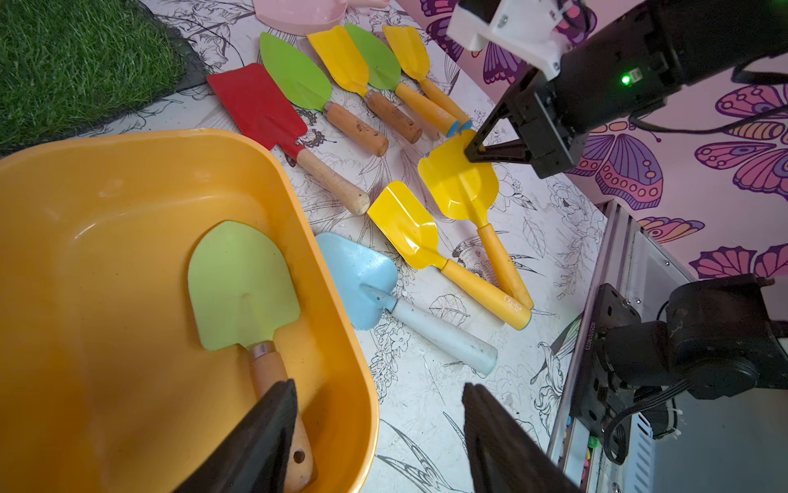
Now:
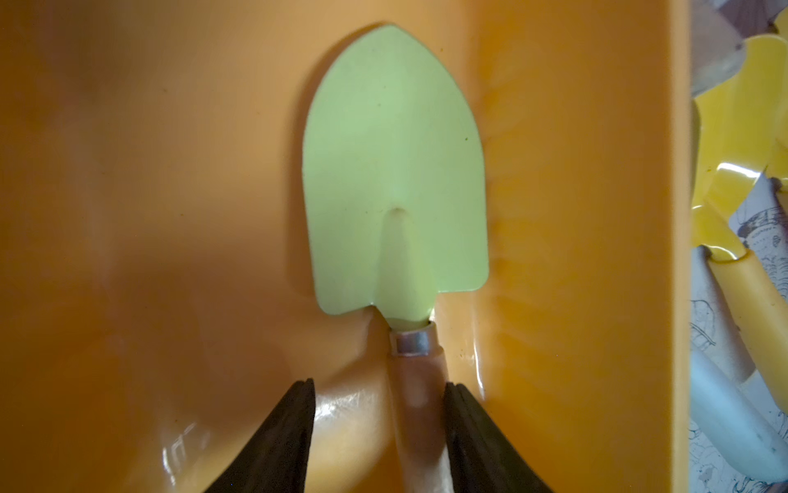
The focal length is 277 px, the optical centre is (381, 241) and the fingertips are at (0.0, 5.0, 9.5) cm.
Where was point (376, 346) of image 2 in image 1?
[243, 362]
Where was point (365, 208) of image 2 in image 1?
[226, 297]
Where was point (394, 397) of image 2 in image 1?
[252, 380]
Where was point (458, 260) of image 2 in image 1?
[282, 308]
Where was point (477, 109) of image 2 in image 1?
[275, 240]
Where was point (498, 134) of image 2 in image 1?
[287, 246]
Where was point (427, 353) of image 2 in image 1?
[266, 352]
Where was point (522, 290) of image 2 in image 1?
[314, 311]
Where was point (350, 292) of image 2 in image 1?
[221, 337]
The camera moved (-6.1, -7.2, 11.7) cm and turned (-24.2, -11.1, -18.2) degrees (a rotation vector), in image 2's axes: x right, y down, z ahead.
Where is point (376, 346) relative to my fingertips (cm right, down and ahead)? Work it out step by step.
Match in image 1: (243, 362)
Lens distortion: small
Without the rotation = (243, 362) rotated by (24.2, 11.1, 18.2) degrees = (301, 201)
Disparity in y = 201 − 346 = -145 px
Pixels from centre = 201 − 241 = -40 px
Depth = (focal length × move down − pixels from centre × move ahead) ÷ disparity = (277 × (-7.2) − (-40) × 11.7) ÷ (-145) = (-1994.4 − (-468)) ÷ (-145) = -1526.4 ÷ (-145) = 10.5 cm
Right of the camera ≈ -0.2 cm
Down from the camera ≈ 3.7 cm
Offset = (right, down, depth) − fingertips = (-0.2, 3.7, 10.5) − (0.0, 5.0, 9.5) = (-0.2, -1.3, 1.0) cm
Between the fingers? maybe
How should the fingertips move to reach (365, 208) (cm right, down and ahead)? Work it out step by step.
Match in image 1: (226, 297)
Lens distortion: small
Without the rotation = (226, 297) rotated by (24.2, 11.1, 18.2) degrees = (295, 139)
Disparity in x = 295 − 365 = -70 px
Pixels from centre = 295 − 381 = -86 px
Depth = (focal length × move right − pixels from centre × move ahead) ÷ disparity = (277 × (-6.1) − (-86) × 11.7) ÷ (-70) = (-1689.7 − (-1006.2)) ÷ (-70) = -683.5 ÷ (-70) = 9.8 cm
Right of the camera = (x − centre x) × depth ÷ focal length = (365 − 381) × 9.8 ÷ 277 = -0.6 cm
Down from the camera = (y − centre y) × depth ÷ focal length = (208 − 241) × 9.8 ÷ 277 = -1.2 cm
Offset = (right, down, depth) − fingertips = (-0.6, -1.2, 9.8) − (0.0, 5.0, 9.5) = (-0.6, -6.2, 0.3) cm
Between the fingers? no
